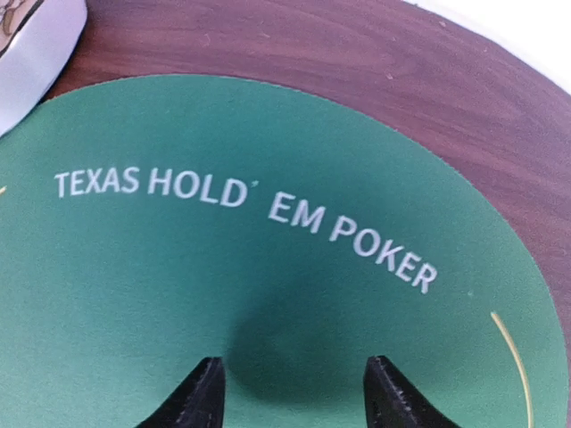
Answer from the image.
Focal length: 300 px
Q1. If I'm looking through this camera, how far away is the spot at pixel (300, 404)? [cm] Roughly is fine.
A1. 10 centimetres

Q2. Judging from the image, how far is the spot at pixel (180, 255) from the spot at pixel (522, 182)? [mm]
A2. 166 millimetres

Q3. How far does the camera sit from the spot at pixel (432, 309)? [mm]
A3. 110 millimetres

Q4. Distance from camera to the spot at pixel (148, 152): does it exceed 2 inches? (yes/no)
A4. Yes

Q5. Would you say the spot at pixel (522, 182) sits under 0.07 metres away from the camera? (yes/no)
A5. No

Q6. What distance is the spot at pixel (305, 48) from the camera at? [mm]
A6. 126 millimetres

